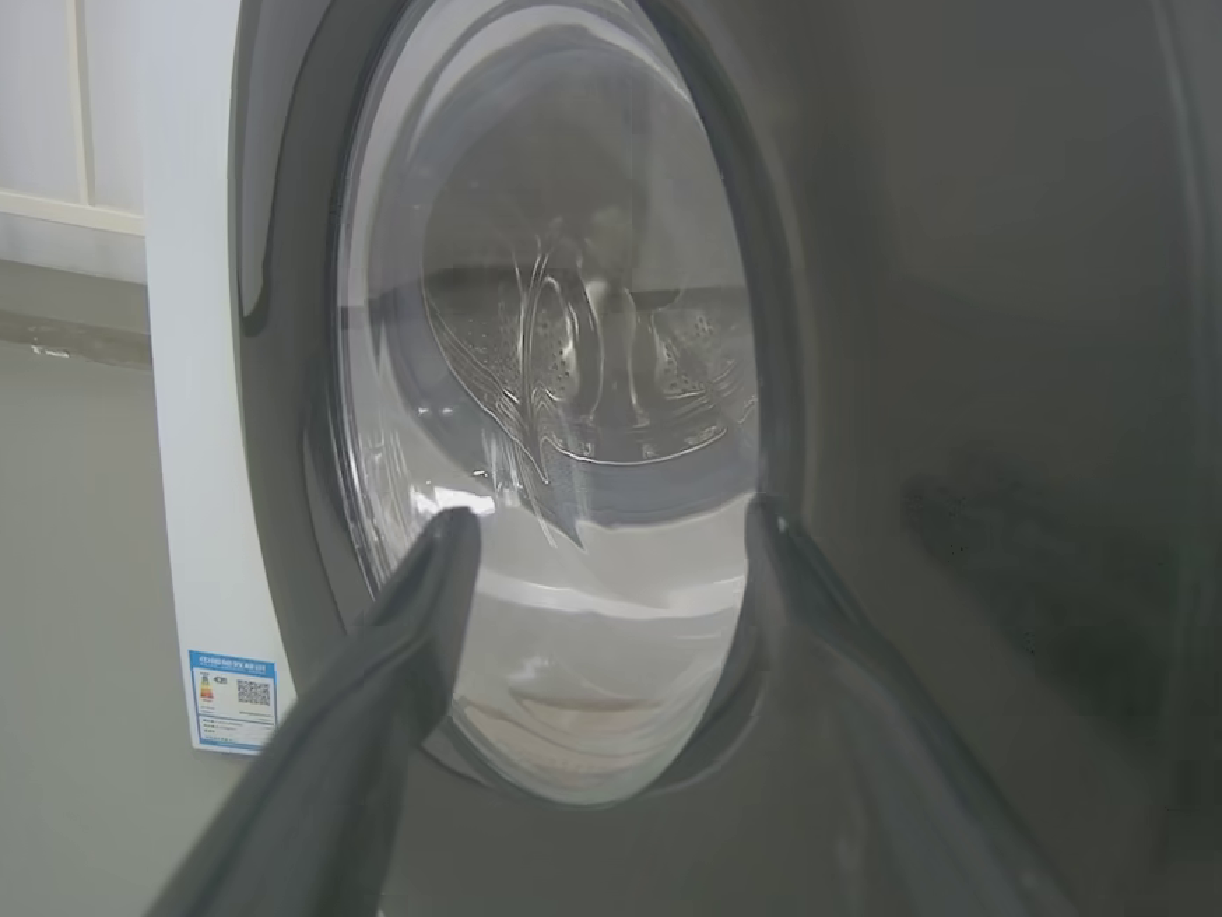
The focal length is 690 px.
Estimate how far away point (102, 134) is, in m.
1.183
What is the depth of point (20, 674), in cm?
63.6
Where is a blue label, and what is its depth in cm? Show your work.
Pixel: (232, 699)
Edge pixels: (190, 704), (277, 697)
Size in the image = √((277 - 190)² + (704 - 697)²) = 87 px
True size ≈ 7.5 cm
Depth = focal length · true size / size in the image = 690 · 7.5 / 87 = 59.5 cm
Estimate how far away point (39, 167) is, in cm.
119.3
